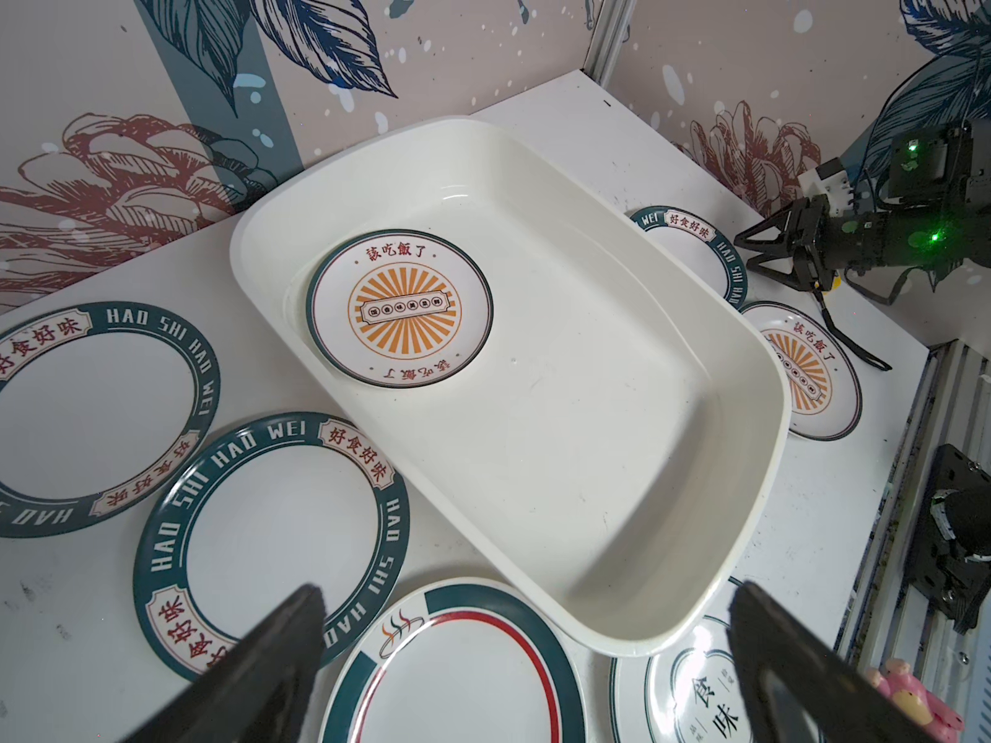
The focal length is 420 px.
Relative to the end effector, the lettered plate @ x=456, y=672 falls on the left.
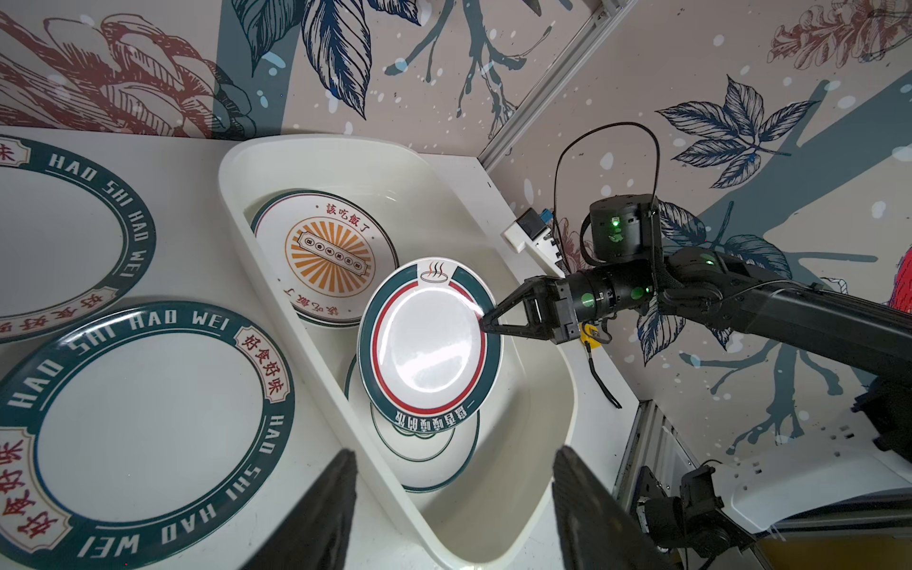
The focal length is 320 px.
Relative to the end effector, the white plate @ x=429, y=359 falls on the left.
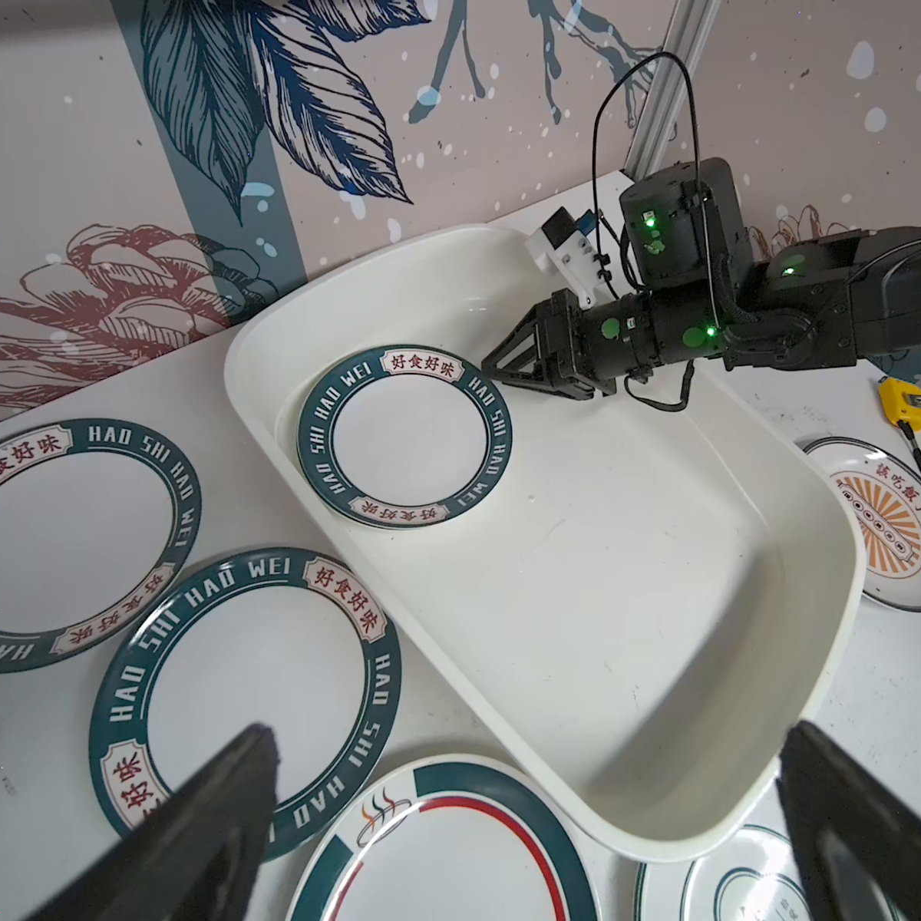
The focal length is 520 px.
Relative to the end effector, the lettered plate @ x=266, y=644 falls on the left.
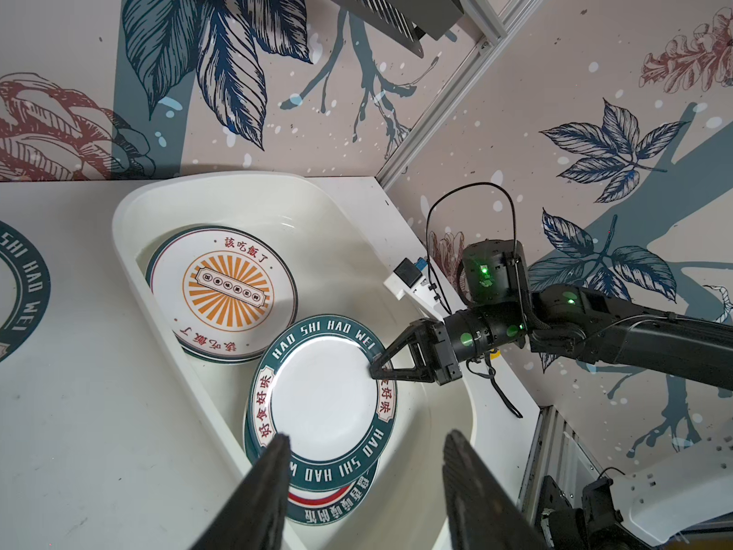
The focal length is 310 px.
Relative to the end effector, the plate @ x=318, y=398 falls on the left.
